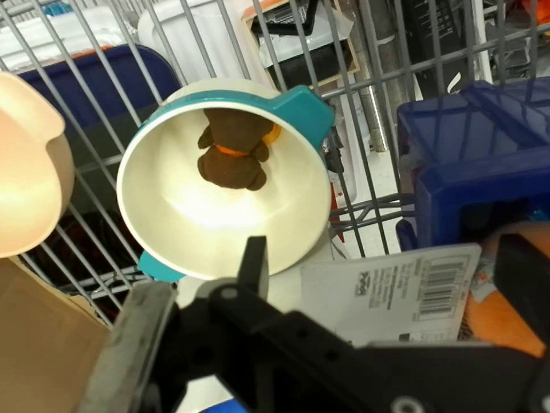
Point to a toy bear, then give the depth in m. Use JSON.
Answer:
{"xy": [234, 151], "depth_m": 0.262}

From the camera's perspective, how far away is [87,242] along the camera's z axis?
354 mm

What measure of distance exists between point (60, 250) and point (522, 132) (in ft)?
1.114

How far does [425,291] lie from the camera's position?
6.95 inches

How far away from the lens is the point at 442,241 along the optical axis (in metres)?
0.171

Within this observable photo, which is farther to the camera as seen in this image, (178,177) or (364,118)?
(364,118)

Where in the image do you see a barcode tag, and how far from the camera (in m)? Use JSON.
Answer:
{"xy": [389, 292], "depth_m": 0.174}

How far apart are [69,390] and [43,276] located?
0.094 metres

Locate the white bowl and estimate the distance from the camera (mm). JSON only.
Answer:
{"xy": [280, 212], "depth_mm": 290}

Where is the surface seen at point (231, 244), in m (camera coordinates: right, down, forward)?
(-0.029, 0.026, 0.289)

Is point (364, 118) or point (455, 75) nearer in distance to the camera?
point (455, 75)

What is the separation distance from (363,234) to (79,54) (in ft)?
1.680

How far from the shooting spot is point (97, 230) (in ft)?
1.141

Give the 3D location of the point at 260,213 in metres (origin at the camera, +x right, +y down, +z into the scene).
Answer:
(-0.010, 0.005, 0.291)

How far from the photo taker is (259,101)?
22.4 cm

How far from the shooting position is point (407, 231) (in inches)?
11.53

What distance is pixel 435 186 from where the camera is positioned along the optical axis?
0.526ft

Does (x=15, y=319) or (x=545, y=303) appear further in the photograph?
(x=15, y=319)

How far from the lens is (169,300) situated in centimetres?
11.2

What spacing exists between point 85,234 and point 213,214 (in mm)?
125
